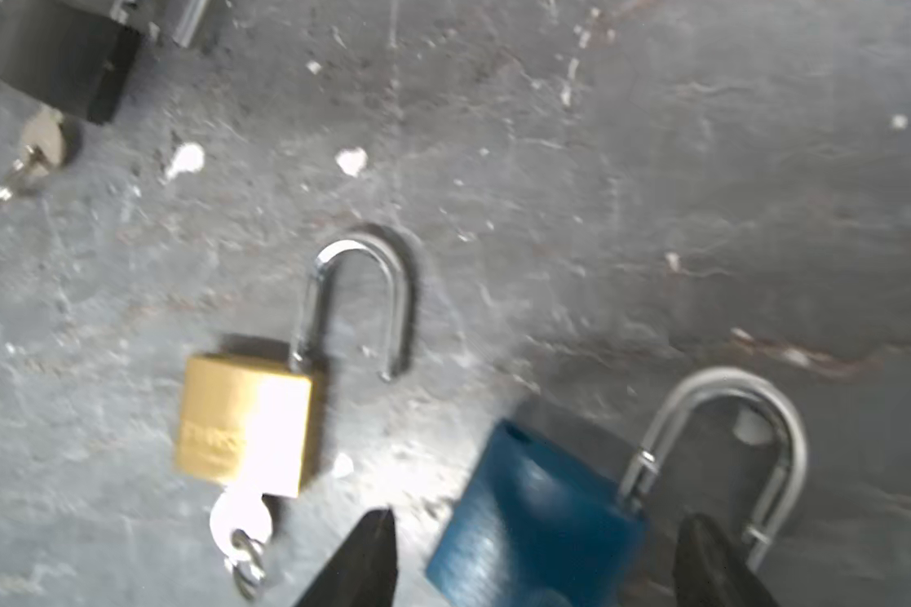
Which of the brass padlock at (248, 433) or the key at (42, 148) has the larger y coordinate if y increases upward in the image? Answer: the key
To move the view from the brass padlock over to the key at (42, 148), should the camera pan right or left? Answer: left
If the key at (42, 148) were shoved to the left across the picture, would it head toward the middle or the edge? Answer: the edge
